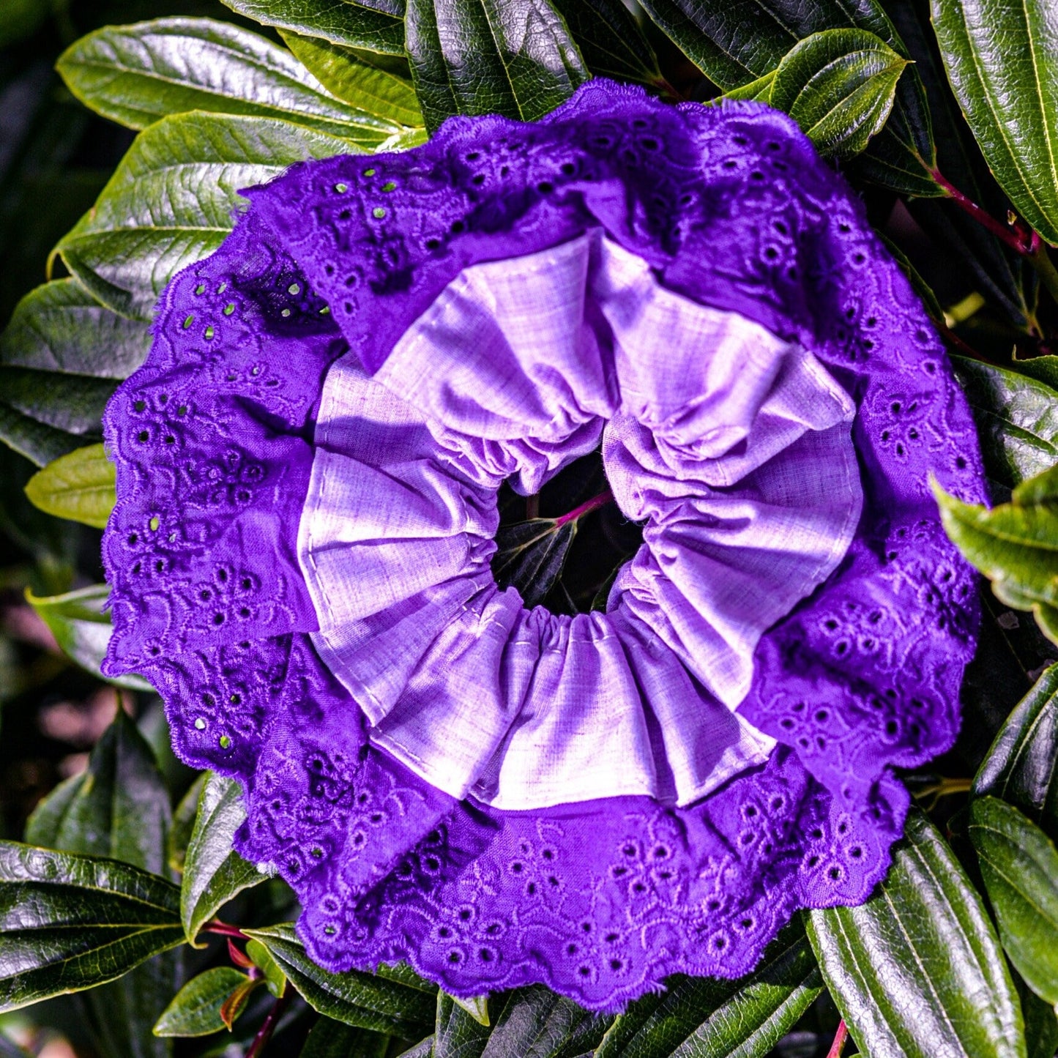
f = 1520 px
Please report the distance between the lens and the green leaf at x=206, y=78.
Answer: 0.32 metres.
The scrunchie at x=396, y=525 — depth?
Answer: 0.29 metres.
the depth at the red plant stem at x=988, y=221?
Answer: 0.29 metres.
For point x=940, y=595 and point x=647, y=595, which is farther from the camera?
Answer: Point x=647, y=595.
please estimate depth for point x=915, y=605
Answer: 0.26 metres.
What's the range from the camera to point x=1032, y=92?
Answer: 0.27 metres.
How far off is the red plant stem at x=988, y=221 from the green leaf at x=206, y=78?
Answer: 0.16 metres.
